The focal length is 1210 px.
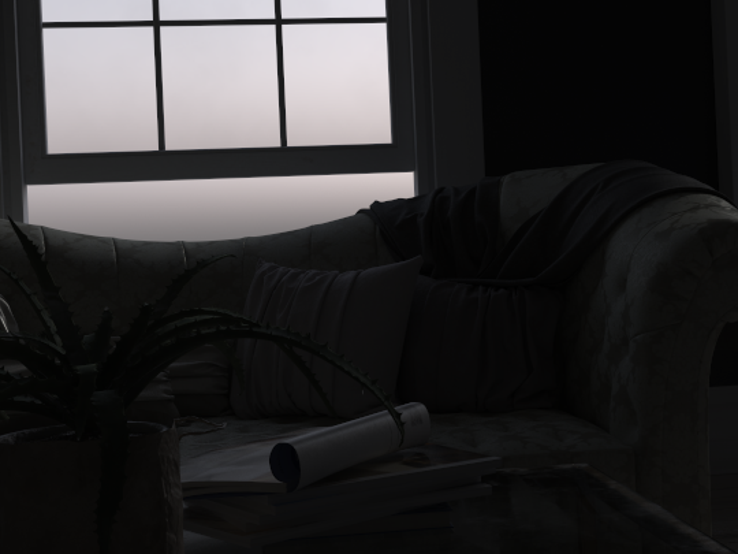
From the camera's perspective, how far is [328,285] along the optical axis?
11.2 ft

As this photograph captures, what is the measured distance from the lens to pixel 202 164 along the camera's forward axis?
4.29 meters

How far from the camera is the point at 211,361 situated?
3496mm

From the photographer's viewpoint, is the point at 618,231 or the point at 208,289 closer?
the point at 618,231

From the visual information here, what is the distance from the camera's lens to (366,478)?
4.66 feet

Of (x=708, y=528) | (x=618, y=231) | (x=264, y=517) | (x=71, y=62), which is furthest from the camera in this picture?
(x=71, y=62)

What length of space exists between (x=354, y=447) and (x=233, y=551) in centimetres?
19

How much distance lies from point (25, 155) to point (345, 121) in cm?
112

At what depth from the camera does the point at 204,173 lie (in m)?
4.29

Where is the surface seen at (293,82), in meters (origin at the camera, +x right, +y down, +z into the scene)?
(-0.27, -0.70, 4.35)

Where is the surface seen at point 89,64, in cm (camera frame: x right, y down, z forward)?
(-98, -74, 427)

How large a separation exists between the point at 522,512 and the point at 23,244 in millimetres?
761

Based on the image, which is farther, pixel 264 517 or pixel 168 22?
pixel 168 22

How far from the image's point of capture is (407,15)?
4.36 meters

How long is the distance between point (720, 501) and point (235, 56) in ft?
7.50

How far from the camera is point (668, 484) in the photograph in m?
2.82

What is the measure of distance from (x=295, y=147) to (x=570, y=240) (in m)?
1.30

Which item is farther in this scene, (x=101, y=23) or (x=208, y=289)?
(x=101, y=23)

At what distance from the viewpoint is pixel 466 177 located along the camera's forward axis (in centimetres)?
431

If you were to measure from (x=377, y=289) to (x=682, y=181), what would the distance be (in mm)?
882

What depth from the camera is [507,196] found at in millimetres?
3650

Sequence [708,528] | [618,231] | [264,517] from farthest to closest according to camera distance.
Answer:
[618,231] > [708,528] > [264,517]

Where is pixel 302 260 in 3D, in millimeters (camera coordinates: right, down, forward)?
(-203, -51, 3734)
